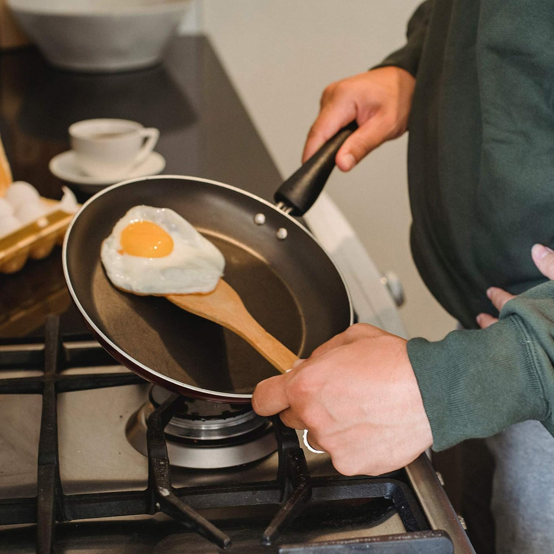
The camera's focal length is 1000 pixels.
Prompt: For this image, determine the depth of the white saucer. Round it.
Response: Somewhere near 117 cm.

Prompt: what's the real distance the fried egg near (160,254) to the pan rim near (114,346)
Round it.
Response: Roughly 16 cm in a straight line.

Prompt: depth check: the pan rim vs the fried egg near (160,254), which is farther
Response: It's the fried egg.

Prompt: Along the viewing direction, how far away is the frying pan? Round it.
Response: Roughly 96 cm.

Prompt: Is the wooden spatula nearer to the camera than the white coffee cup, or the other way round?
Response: The wooden spatula, I think.

